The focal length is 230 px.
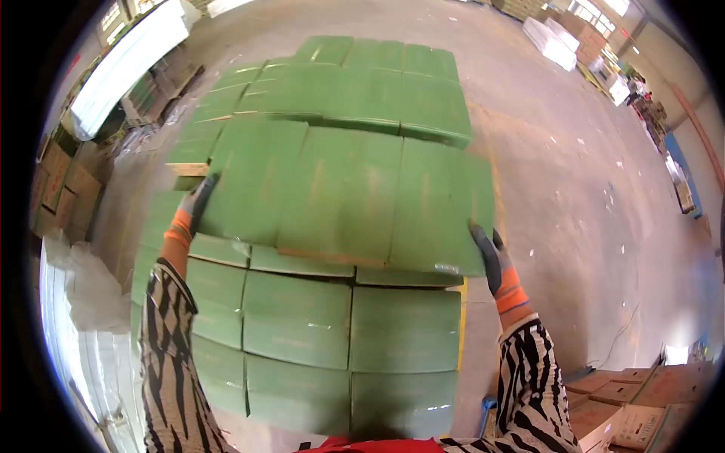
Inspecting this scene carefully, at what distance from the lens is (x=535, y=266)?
4.816 ft

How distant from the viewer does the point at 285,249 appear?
1.180 feet

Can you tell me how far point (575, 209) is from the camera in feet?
5.721

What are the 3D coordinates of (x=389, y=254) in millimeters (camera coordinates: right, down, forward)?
(6, 36, 382)

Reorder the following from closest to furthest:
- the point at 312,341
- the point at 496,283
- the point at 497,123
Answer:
the point at 496,283 → the point at 312,341 → the point at 497,123

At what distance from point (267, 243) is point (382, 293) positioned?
255mm

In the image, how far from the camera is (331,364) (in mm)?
433

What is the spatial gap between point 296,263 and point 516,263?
59.83 inches

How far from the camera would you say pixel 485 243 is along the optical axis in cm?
38.3

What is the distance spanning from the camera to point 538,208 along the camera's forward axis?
1.592m

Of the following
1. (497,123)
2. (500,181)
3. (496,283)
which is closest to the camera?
(496,283)

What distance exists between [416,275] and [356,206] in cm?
19.8

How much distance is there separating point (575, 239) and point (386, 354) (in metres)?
2.088

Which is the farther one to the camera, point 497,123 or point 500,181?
point 497,123

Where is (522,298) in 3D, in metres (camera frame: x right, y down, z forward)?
(0.242, 0.116, 0.348)

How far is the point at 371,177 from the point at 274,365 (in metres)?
0.452

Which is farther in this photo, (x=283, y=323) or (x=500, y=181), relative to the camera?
(x=500, y=181)

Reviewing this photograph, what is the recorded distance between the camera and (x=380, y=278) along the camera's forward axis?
0.489m

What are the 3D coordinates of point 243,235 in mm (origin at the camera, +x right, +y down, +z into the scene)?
(-243, 5, 346)

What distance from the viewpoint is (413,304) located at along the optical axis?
0.470 m

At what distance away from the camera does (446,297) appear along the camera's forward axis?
495mm

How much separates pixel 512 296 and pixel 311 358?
421 mm
